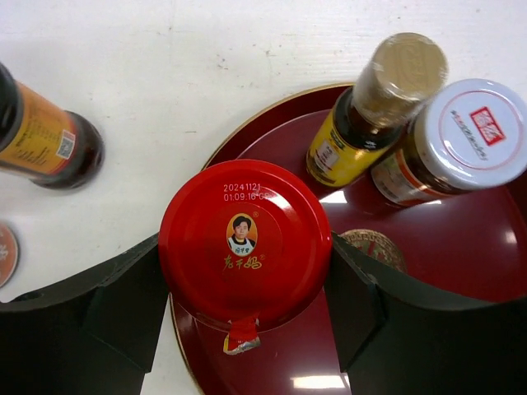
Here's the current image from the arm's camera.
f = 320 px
**What would you say the width of the red-lidded jar @ (x=245, y=232) is?
A: 23.6 cm
B: 12.4 cm
C: 44.8 cm
D: 6.5 cm**
D

**Of the two, the yellow label @ (x=41, y=148) and the white-capped jar @ (x=464, y=146), which one is farther back?
A: the yellow label
B: the white-capped jar**
A

**What's the camera's distance to the red-lidded jar @ (x=245, y=232)?
A: 25.3 cm
B: 12.0 cm**
B

